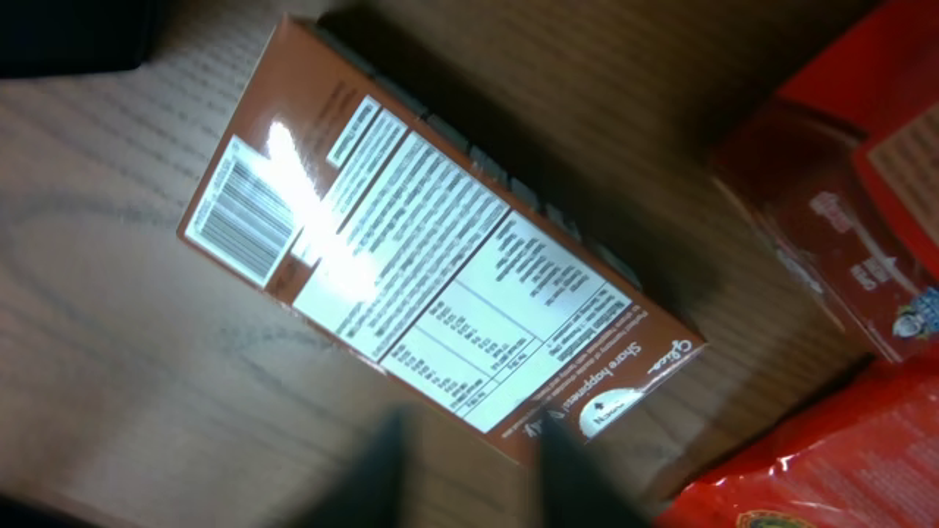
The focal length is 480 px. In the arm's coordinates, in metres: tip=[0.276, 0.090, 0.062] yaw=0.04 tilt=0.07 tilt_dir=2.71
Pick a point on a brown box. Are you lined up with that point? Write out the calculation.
Brown box: pixel (349, 213)
Where the gripper would land: (476, 309)
Gap right in the image ~ -0.037 m
Gap up in the image ~ 0.028 m
Image right, in the arm's axes = (cos(yaw), sin(yaw)) = (cos(0.04), sin(0.04)) = (0.999, 0.040)
Image up, in the arm's axes = (-sin(yaw), cos(yaw)) = (-0.040, 0.999)
Move = gap right * image right + gap up * image up = -0.037 * (0.999, 0.040) + 0.028 * (-0.040, 0.999) = (-0.038, 0.026) m
Target = tip + move = (0.276, 0.090) + (-0.038, 0.026) = (0.238, 0.116) m
Length of the move = sqrt((-0.038)**2 + 0.026**2) = 0.046 m
Lined up (within 0.02 m)? 0.046 >= 0.02, so no
